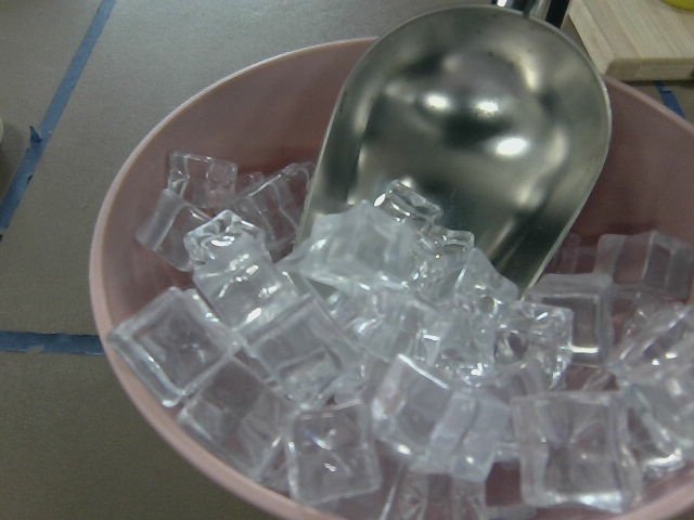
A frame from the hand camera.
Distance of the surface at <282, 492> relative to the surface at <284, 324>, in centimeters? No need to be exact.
5 cm
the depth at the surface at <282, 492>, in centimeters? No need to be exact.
13 cm
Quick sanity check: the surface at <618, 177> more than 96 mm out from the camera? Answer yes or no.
yes
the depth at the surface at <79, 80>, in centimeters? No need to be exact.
33 cm
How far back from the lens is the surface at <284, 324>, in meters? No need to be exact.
0.16 m
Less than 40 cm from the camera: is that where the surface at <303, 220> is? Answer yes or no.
yes
